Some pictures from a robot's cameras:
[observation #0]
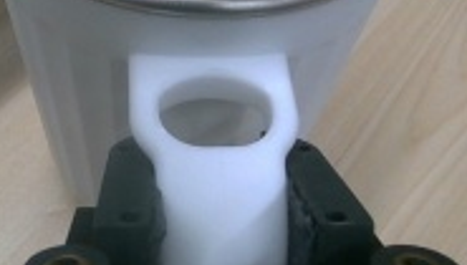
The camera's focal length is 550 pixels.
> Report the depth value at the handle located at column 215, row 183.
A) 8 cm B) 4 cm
A
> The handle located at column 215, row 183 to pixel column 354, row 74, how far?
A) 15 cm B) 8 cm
A
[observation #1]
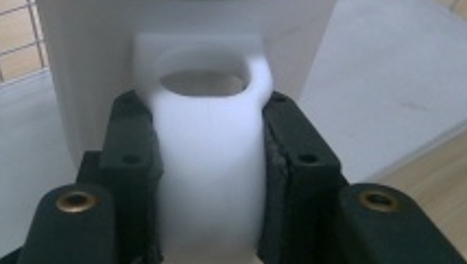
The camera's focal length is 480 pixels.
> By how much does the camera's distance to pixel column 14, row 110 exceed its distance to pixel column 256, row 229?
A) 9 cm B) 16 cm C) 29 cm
B
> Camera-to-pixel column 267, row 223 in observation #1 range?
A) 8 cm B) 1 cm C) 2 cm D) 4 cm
A
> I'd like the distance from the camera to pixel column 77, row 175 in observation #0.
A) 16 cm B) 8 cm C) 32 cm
A
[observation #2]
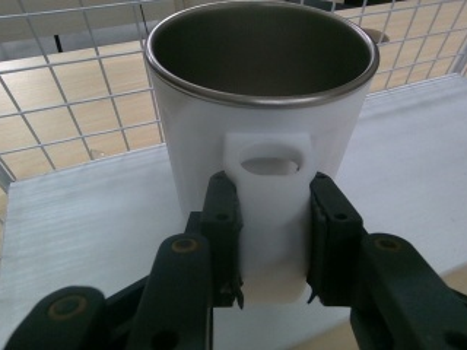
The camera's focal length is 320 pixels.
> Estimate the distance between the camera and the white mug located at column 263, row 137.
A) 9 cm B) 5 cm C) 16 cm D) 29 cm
A
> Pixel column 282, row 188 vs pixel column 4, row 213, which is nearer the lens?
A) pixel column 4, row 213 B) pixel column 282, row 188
B
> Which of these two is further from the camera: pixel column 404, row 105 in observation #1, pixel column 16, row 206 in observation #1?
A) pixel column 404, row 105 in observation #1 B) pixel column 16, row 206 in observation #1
A
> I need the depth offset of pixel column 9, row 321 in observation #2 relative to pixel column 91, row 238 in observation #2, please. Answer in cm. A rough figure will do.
-3 cm
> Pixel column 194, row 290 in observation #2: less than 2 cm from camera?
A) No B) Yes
A
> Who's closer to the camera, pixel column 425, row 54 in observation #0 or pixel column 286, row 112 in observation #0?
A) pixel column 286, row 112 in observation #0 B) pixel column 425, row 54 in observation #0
A
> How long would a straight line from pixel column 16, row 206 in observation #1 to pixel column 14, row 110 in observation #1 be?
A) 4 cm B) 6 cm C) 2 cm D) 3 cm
B
